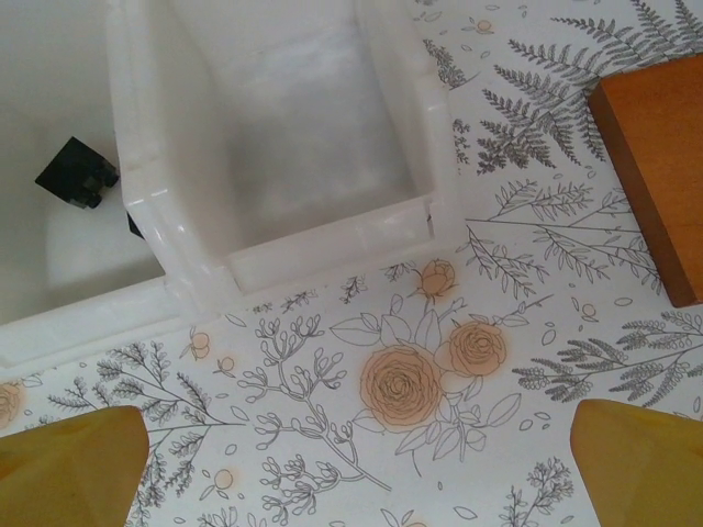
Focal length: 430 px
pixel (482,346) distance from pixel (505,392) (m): 0.023
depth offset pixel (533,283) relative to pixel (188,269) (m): 0.029
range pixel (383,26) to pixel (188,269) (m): 0.134
